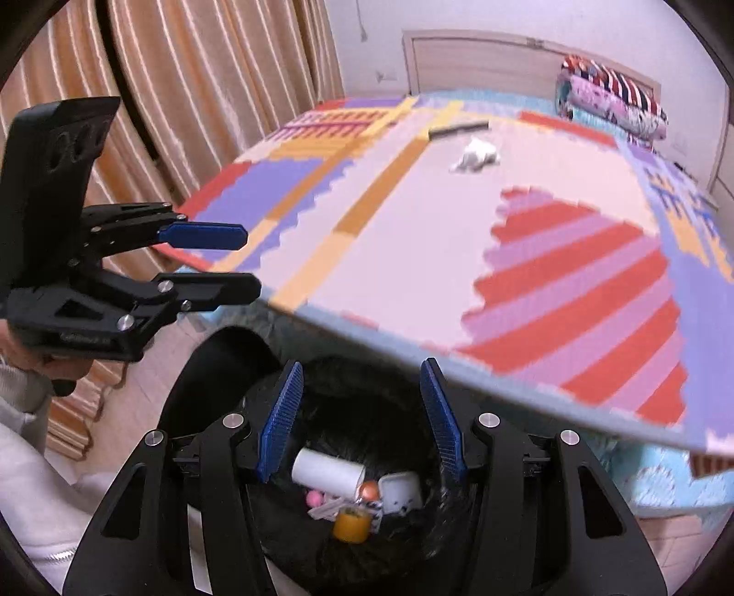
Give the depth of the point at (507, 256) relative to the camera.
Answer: approx. 18.1 cm
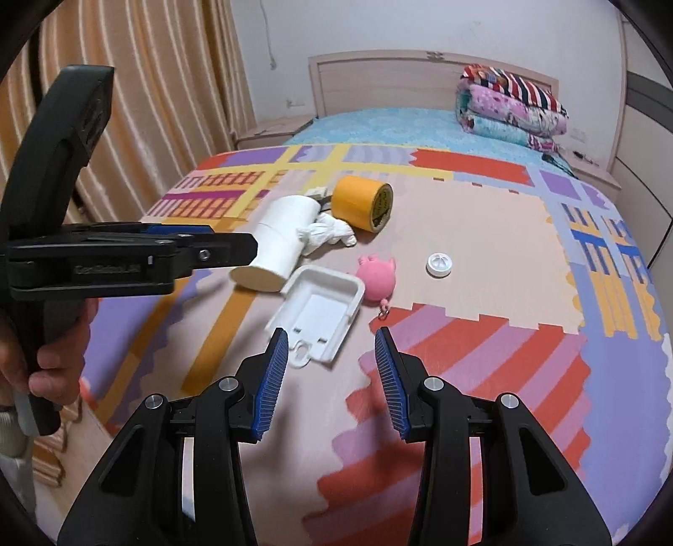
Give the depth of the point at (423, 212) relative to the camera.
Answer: approx. 25.0 cm
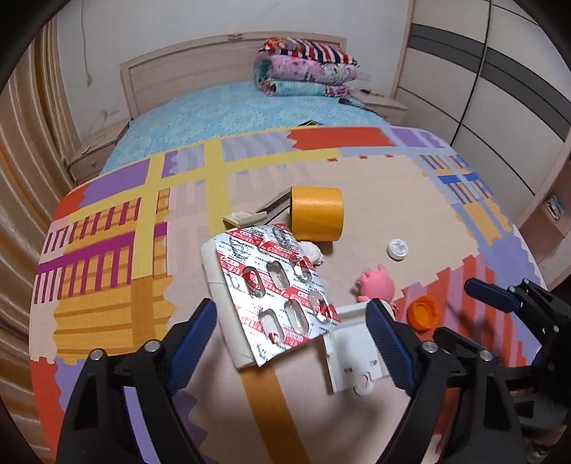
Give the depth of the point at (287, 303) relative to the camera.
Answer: approx. 13.3 cm
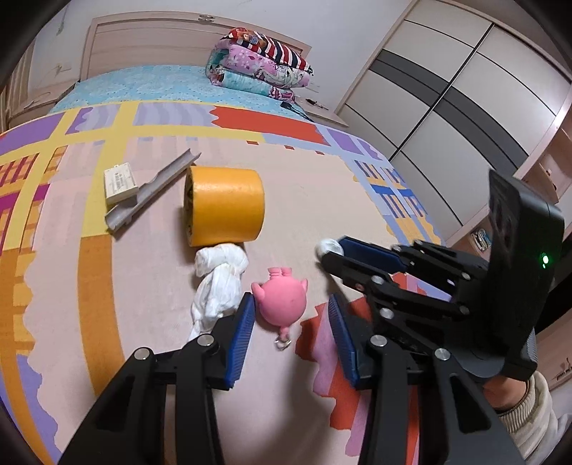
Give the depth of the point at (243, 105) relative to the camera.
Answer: approx. 94.7 cm
